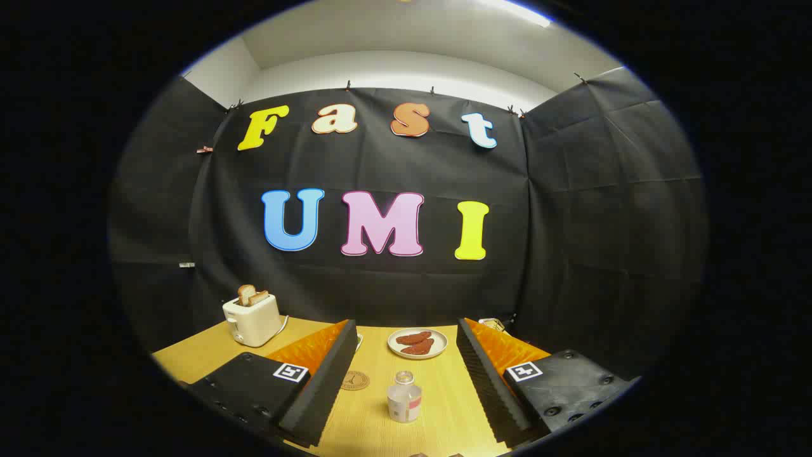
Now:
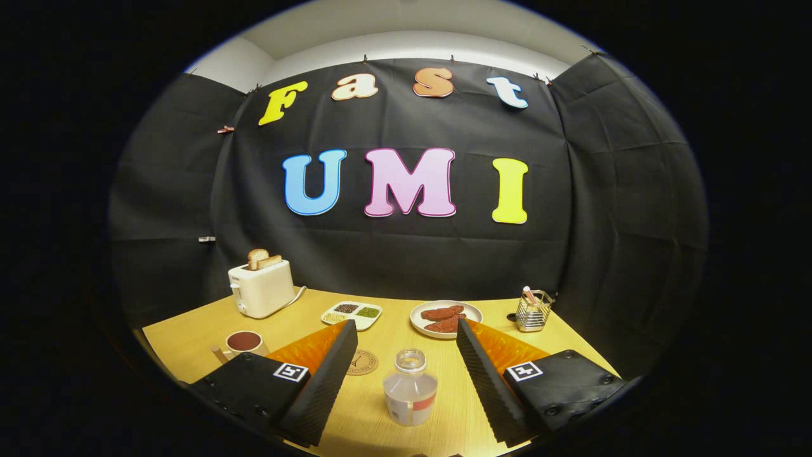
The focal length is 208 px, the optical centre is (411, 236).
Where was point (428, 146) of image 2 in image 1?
[400, 191]
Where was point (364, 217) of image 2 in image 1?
[340, 255]
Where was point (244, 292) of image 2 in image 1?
[240, 325]
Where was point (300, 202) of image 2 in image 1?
[279, 237]
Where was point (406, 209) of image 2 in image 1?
[378, 249]
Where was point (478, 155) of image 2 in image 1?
[445, 199]
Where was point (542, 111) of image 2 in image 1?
[509, 148]
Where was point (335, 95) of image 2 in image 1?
[315, 127]
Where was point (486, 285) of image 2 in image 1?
[450, 312]
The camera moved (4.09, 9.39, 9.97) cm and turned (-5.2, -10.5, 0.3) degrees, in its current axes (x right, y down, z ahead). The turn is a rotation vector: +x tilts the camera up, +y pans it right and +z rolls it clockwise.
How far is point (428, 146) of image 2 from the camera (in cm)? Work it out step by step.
In image 1: (400, 191)
Lens distortion: too large to triangulate
Depth by eye ≈ 74.2 cm
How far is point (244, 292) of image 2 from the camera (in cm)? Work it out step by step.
In image 1: (240, 325)
Lens distortion: too large to triangulate
Depth by eye ≈ 42.5 cm
